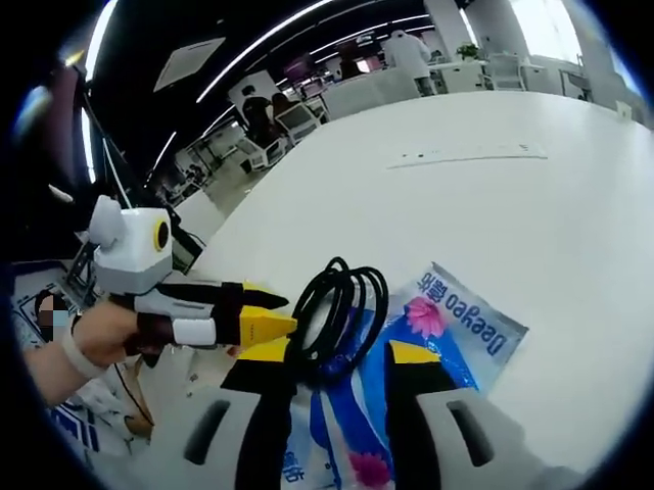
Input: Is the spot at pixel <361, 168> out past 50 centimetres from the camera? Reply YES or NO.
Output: NO
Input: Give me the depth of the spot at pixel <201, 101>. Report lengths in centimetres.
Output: Roughly 358 centimetres from the viewpoint.
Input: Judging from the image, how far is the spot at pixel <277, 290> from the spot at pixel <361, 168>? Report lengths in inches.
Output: Roughly 11 inches.
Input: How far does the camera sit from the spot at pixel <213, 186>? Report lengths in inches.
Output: Maybe 170 inches.
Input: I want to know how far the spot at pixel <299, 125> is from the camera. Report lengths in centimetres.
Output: That's 251 centimetres.
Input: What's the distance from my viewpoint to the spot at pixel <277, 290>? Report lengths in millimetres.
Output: It's about 260 millimetres away.
